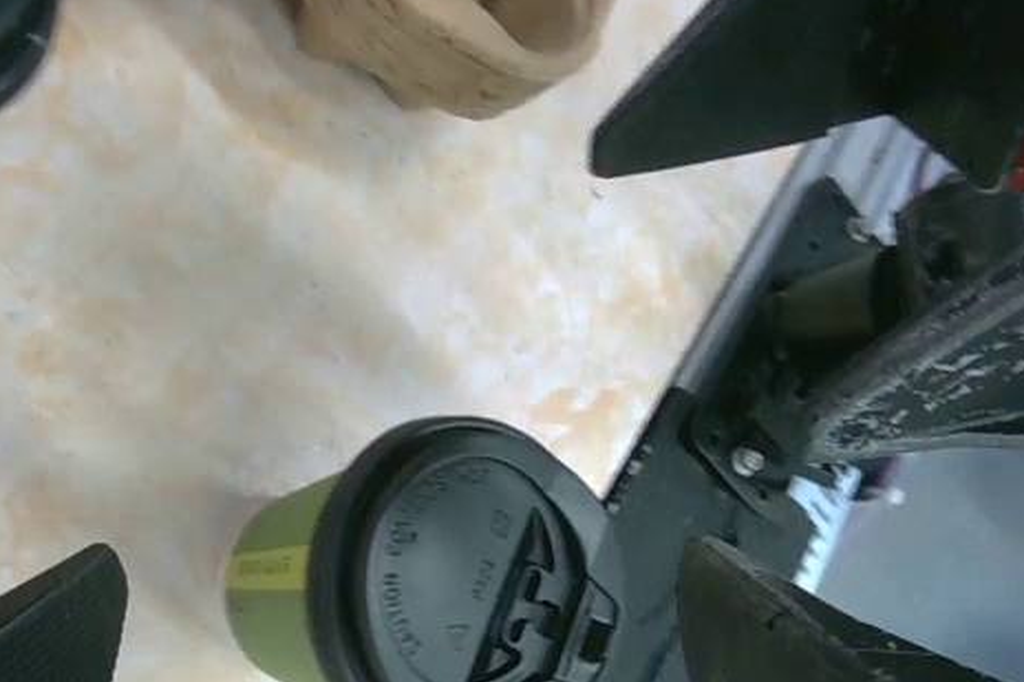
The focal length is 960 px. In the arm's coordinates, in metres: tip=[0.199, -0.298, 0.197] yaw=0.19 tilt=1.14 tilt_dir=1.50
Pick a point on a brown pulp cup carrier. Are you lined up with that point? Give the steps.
Brown pulp cup carrier: at (407, 3)
Spot straight below the gripper: (118, 601)
Error right in the picture: about 0.058 m
Error up in the picture: about 0.185 m
Picture right, in the arm's axes = (cos(yaw), sin(yaw)) = (cos(0.19), sin(0.19)) = (0.982, 0.189)
Picture up, in the arm's axes = (-sin(yaw), cos(yaw)) = (-0.189, 0.982)
Move = error right * picture right + error up * picture up = 0.058 * (0.982, 0.189) + 0.185 * (-0.189, 0.982) = (0.022, 0.193) m
Target = tip + move = (0.199, -0.298) + (0.022, 0.193) = (0.221, -0.105) m
Length of the move = sqrt(0.022^2 + 0.193^2) = 0.194 m
Lined up (within 0.02 m)? 0.194 >= 0.02, so no
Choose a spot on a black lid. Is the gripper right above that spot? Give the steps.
Black lid: at (464, 588)
Spot straight below the gripper: (118, 601)
Error right in the picture: about 0.057 m
Error up in the picture: about 0.001 m
Picture right, in the arm's axes = (cos(yaw), sin(yaw)) = (cos(0.19), sin(0.19)) = (0.982, 0.189)
Picture up, in the arm's axes = (-sin(yaw), cos(yaw)) = (-0.189, 0.982)
Move = error right * picture right + error up * picture up = 0.057 * (0.982, 0.189) + 0.001 * (-0.189, 0.982) = (0.056, 0.012) m
Target = tip + move = (0.199, -0.298) + (0.056, 0.012) = (0.255, -0.286) m
Length of the move = sqrt(0.056^2 + 0.012^2) = 0.057 m
Lined up (within 0.02 m)? 0.057 >= 0.02, so no
